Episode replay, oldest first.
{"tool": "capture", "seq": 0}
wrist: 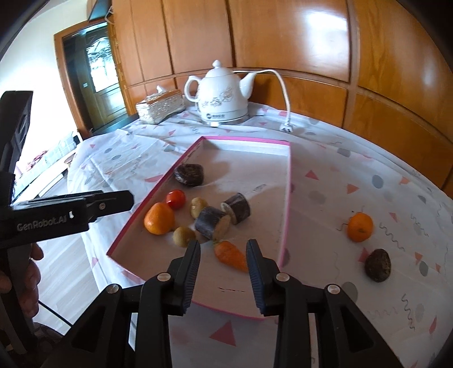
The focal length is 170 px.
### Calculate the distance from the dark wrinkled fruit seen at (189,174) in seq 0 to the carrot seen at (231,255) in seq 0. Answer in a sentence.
A straight line from the dark wrinkled fruit seen at (189,174) in seq 0 to the carrot seen at (231,255) in seq 0 would be 14.3 cm long.

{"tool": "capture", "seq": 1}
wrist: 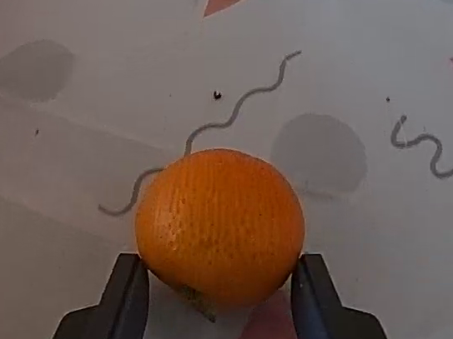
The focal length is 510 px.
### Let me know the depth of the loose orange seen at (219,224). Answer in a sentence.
Seen from the camera, the loose orange seen at (219,224) lies at a depth of 10.6 cm.

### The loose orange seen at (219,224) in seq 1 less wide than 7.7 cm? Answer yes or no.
yes

